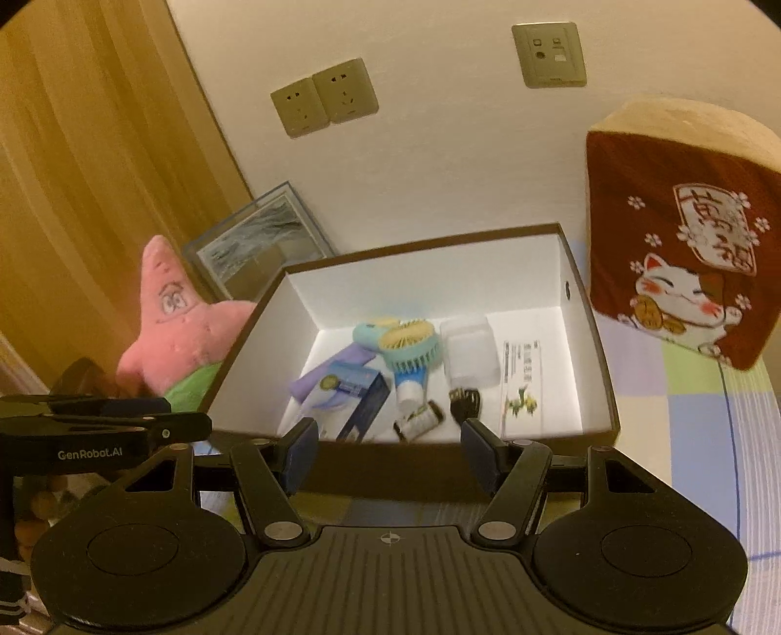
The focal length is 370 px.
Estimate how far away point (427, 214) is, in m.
0.567
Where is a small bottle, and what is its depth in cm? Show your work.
Pixel: (427, 417)
Edges: (398, 435), (440, 408)
Span in the image = √((440 − 398)² + (435 − 408)²) = 50 px
Physical span ≈ 4.9 cm
Distance = focal length × physical span / span in the image = 370 × 4.9 / 50 = 36.3 cm
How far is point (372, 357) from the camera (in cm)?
45.6
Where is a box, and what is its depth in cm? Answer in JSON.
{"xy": [519, 279], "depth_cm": 40.0}
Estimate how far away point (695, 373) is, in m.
0.284
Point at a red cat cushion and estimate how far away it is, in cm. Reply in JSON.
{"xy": [684, 179], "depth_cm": 21.1}
